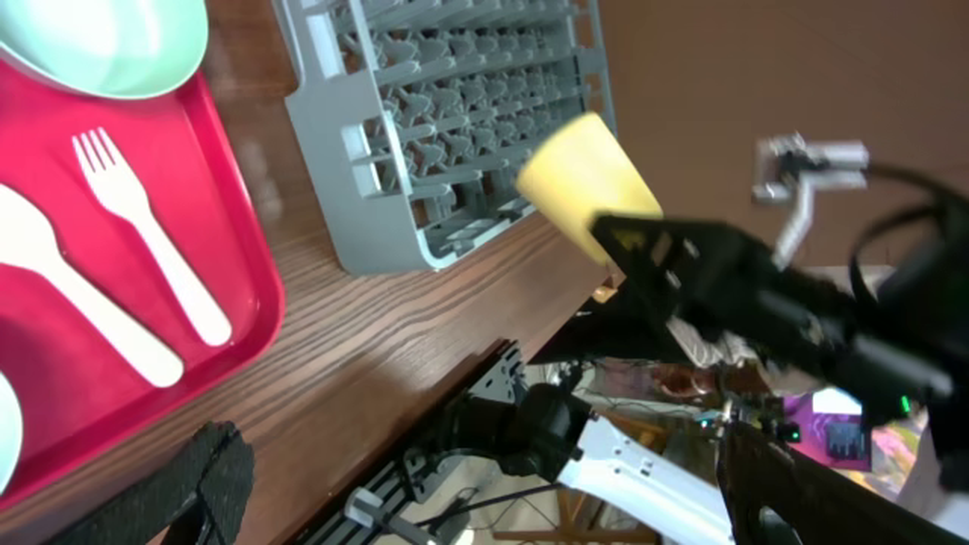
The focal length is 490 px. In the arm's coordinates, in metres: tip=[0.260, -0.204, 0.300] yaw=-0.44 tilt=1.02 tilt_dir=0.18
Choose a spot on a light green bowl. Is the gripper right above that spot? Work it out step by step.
Light green bowl: at (106, 47)
Going straight down, the gripper lands at: (53, 345)
Offset right in the image ≈ 0.015 m
Offset up in the image ≈ 0.184 m
Image right, in the arm's axes = (cos(yaw), sin(yaw)) = (cos(-0.44), sin(-0.44)) = (0.905, -0.426)
Image up, in the arm's axes = (-sin(yaw), cos(yaw)) = (0.426, 0.905)
Move = offset right × image right + offset up × image up = 0.015 × (0.905, -0.426) + 0.184 × (0.426, 0.905) = (0.092, 0.160) m
New position = tip + move = (0.260, -0.204) + (0.092, 0.160) = (0.352, -0.044) m
Distance to move = √(0.092² + 0.160²) = 0.185 m
Lined up (within 0.02 m)? 0.185 ≥ 0.02, so no
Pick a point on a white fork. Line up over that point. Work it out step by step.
White fork: at (112, 180)
Going straight down, the gripper lands at: (53, 345)
Offset right in the image ≈ 0.022 m
Offset up in the image ≈ 0.101 m
Image right, in the arm's axes = (cos(yaw), sin(yaw)) = (cos(-0.44), sin(-0.44)) = (0.905, -0.426)
Image up, in the arm's axes = (-sin(yaw), cos(yaw)) = (0.426, 0.905)
Move = offset right × image right + offset up × image up = 0.022 × (0.905, -0.426) + 0.101 × (0.426, 0.905) = (0.063, 0.082) m
New position = tip + move = (0.260, -0.204) + (0.063, 0.082) = (0.323, -0.122) m
Distance to move = √(0.063² + 0.082²) = 0.103 m
Lined up before the move (within 0.02 m)? 0.103 ≥ 0.02, so no
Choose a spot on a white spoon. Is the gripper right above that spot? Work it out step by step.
White spoon: at (28, 241)
Going straight down, the gripper lands at: (53, 345)
Offset right in the image ≈ -0.016 m
Offset up in the image ≈ 0.059 m
Image right, in the arm's axes = (cos(yaw), sin(yaw)) = (cos(-0.44), sin(-0.44)) = (0.905, -0.426)
Image up, in the arm's axes = (-sin(yaw), cos(yaw)) = (0.426, 0.905)
Move = offset right × image right + offset up × image up = -0.016 × (0.905, -0.426) + 0.059 × (0.426, 0.905) = (0.011, 0.060) m
New position = tip + move = (0.260, -0.204) + (0.011, 0.060) = (0.271, -0.144) m
Distance to move = √(0.011² + 0.060²) = 0.061 m
Lined up (within 0.02 m)? 0.061 ≥ 0.02, so no
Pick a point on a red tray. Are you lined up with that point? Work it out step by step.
Red tray: at (88, 400)
Going straight down, the gripper lands at: (53, 345)
Offset right in the image ≈ 0.018 m
Offset up in the image ≈ -0.034 m
Image right, in the arm's axes = (cos(yaw), sin(yaw)) = (cos(-0.44), sin(-0.44)) = (0.905, -0.426)
Image up, in the arm's axes = (-sin(yaw), cos(yaw)) = (0.426, 0.905)
Move = offset right × image right + offset up × image up = 0.018 × (0.905, -0.426) + (-0.034) × (0.426, 0.905) = (0.002, -0.038) m
New position = tip + move = (0.260, -0.204) + (0.002, -0.038) = (0.262, -0.242) m
Distance to move = √(0.002² + (-0.038)²) = 0.038 m
Lined up (within 0.02 m)? 0.038 ≥ 0.02, so no
